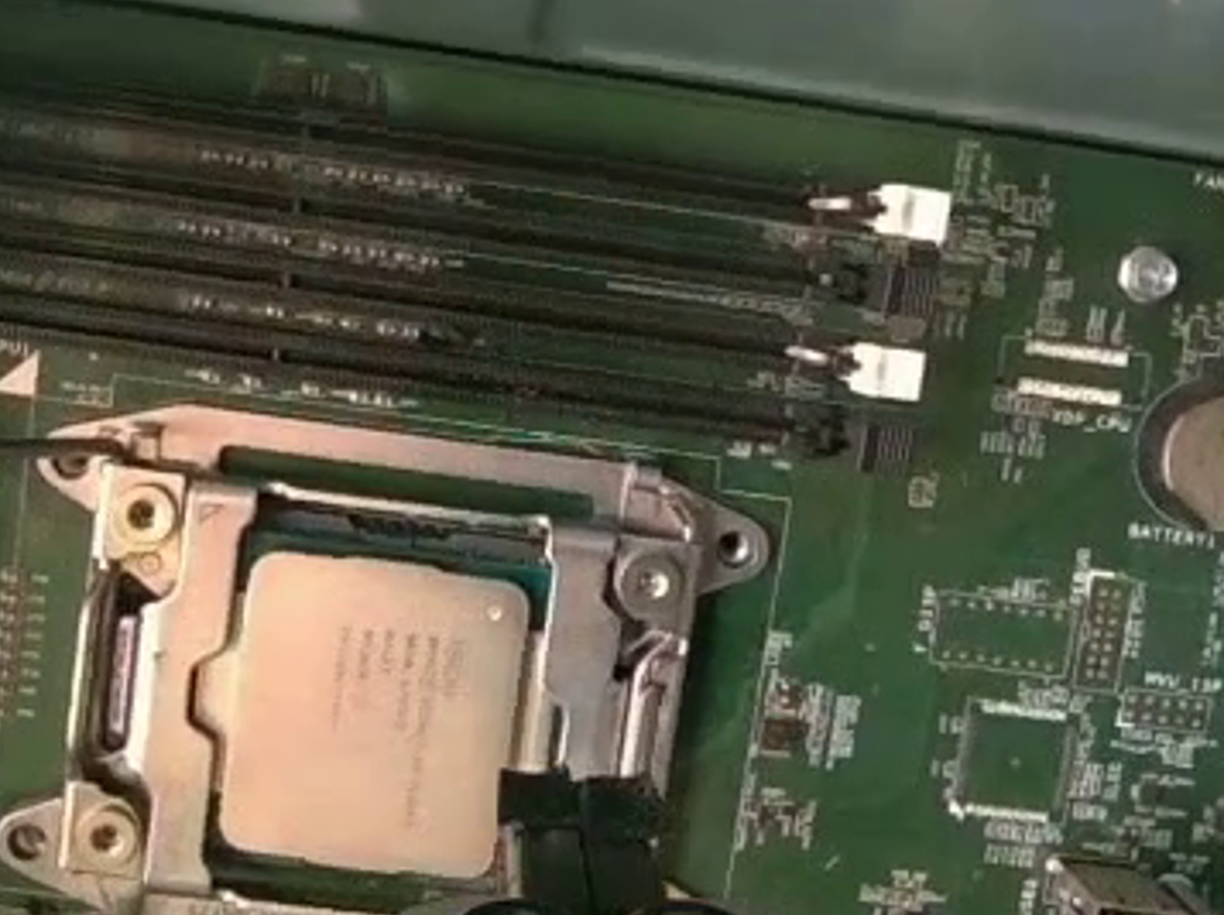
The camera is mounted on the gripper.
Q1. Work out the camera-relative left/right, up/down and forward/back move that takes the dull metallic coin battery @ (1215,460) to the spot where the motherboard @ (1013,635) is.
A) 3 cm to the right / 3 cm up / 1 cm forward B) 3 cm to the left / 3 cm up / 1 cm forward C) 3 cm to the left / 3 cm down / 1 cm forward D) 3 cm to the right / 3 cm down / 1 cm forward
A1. C

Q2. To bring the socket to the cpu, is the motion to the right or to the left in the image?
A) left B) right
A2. B

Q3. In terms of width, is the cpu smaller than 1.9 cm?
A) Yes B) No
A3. B

